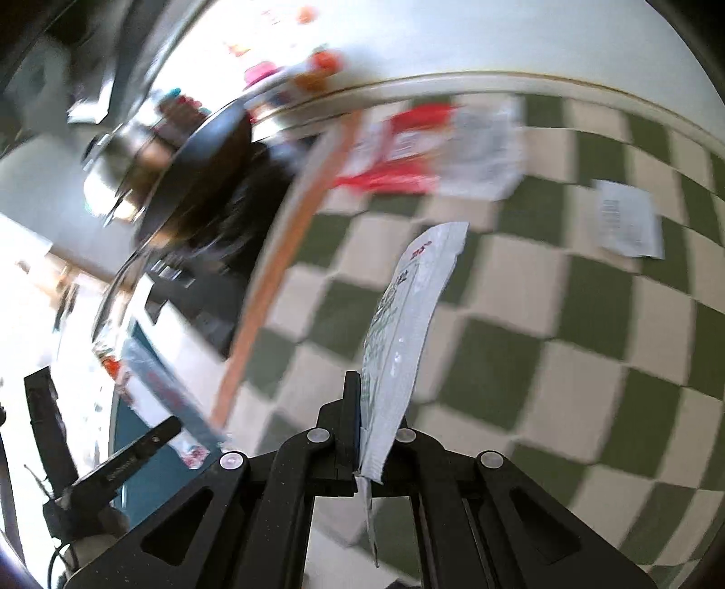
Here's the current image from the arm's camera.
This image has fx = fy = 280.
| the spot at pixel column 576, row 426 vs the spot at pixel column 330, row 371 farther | The spot at pixel column 330, row 371 |
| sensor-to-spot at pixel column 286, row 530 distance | 0.042 m |
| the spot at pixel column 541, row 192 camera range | 0.211 m |
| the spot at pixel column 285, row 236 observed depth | 0.358 m |
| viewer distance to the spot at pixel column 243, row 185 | 0.343 m |
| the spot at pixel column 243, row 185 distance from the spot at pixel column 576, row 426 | 0.462 m |
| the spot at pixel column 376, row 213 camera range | 0.300 m |
